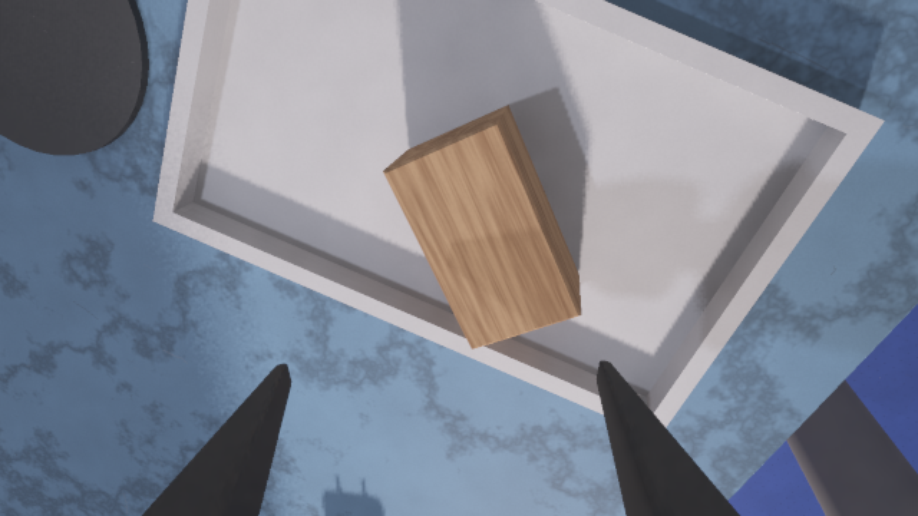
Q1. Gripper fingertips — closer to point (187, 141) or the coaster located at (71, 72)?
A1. point (187, 141)

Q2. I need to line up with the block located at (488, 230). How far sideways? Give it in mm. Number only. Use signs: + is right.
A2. 13

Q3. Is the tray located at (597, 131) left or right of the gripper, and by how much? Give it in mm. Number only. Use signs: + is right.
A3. 50

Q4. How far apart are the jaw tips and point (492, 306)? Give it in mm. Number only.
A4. 55

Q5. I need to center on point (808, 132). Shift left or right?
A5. right

